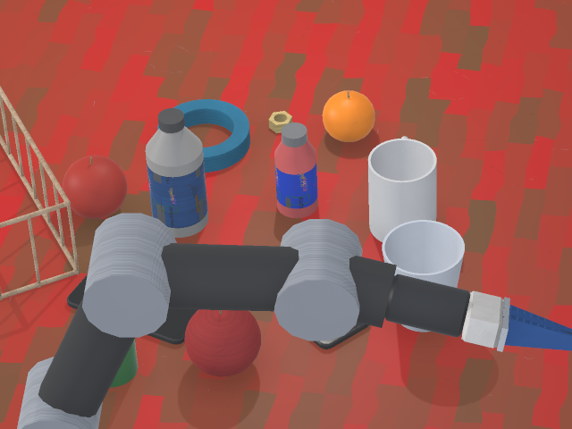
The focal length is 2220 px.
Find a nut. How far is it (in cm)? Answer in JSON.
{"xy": [279, 121], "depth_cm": 277.1}
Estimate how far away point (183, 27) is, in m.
2.931
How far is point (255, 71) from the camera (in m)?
2.853
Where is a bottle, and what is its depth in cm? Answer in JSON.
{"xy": [296, 172], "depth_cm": 258.9}
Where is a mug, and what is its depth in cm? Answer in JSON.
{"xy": [400, 184], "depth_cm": 252.7}
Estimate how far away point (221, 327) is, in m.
2.394
